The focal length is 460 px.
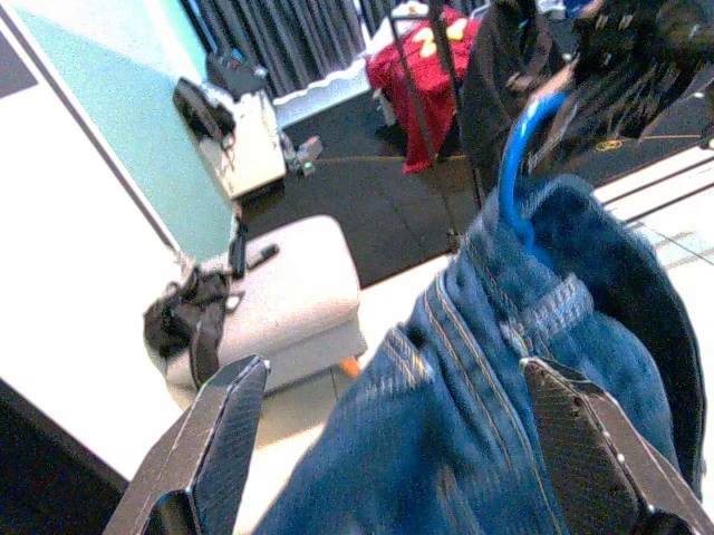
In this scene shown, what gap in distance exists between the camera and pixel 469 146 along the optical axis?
1025 mm

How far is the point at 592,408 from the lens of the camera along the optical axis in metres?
0.09

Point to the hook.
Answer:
(520, 156)

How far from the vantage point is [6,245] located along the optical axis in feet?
2.81

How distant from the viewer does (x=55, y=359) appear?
0.85 meters

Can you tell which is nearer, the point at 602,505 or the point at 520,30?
the point at 602,505

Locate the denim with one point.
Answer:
(481, 425)

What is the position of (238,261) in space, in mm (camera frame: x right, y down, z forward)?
(-372, -17, 1383)

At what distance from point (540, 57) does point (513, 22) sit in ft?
0.30

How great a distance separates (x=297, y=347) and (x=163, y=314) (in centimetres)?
33.8

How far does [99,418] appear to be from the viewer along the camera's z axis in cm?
89.5

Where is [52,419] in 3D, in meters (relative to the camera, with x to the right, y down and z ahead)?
(-0.542, 0.270, 0.796)

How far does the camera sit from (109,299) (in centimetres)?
107.4

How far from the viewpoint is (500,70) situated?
0.94 m

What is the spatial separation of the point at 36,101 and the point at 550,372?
1.41 metres

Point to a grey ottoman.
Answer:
(279, 290)

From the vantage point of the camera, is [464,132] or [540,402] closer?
[540,402]

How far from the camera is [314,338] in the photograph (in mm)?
1163

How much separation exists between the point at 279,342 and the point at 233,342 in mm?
114

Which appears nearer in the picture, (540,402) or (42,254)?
(540,402)
